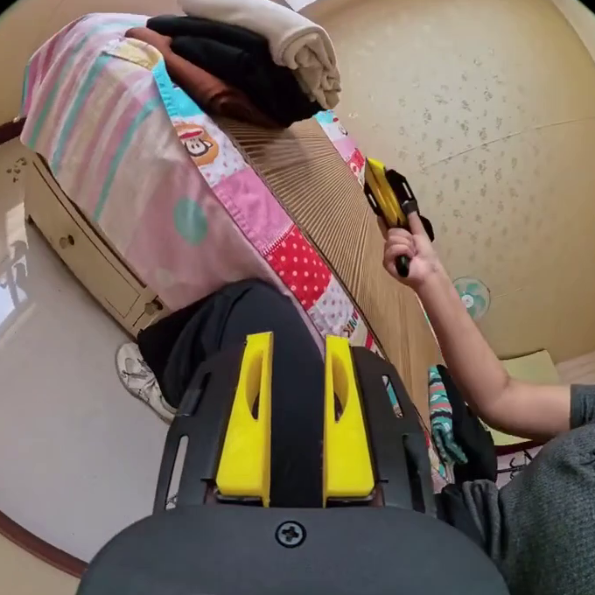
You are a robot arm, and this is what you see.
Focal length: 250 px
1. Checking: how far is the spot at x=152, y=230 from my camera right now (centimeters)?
43.3
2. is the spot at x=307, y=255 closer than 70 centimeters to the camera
Yep.
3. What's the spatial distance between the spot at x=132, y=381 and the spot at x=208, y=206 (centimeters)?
68.8
